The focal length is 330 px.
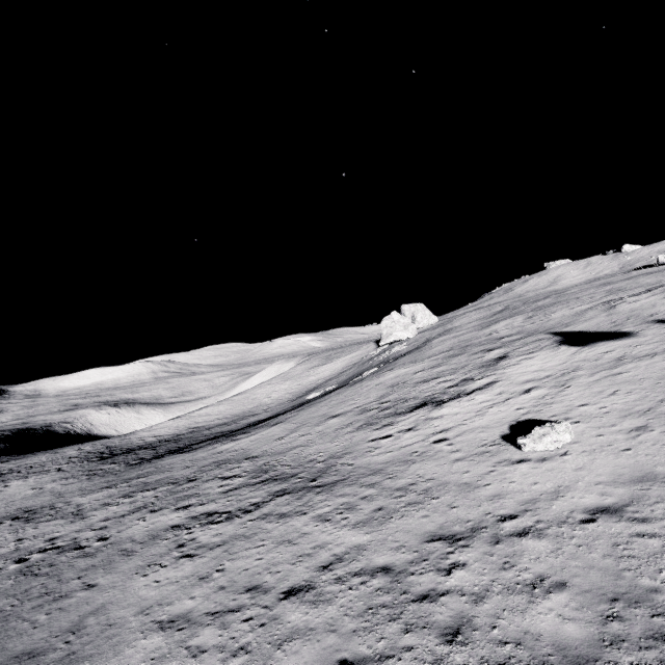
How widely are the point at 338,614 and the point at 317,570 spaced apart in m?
1.82

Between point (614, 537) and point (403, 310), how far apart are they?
68.6 meters

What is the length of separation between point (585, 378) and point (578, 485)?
28.2 feet

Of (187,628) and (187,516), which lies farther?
(187,516)

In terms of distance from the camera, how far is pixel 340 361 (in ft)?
237

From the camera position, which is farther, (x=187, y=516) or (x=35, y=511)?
(x=35, y=511)

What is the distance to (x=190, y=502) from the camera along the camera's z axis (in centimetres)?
1794

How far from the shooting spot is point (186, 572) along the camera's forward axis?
11.6 metres

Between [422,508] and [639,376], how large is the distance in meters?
11.8

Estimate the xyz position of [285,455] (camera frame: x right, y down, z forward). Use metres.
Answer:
(-2.94, 7.66, 20.69)

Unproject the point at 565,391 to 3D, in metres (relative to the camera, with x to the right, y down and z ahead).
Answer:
(11.07, 2.78, 15.77)

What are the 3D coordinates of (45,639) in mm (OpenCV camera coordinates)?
(-8715, 9314, 10086)

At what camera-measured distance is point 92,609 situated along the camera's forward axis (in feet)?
36.0

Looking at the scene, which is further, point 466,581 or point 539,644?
point 466,581

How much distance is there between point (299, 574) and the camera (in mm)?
9820

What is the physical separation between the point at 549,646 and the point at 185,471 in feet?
80.6

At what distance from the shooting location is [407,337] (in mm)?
60031

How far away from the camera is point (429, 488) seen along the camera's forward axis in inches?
475

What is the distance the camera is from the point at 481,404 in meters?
17.7

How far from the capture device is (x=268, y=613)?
28.5 ft

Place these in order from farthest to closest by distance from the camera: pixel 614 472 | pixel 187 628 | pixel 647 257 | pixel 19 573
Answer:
pixel 647 257 > pixel 19 573 > pixel 614 472 > pixel 187 628

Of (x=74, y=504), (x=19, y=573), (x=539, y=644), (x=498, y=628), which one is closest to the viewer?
(x=539, y=644)

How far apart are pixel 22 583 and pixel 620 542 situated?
21370 mm
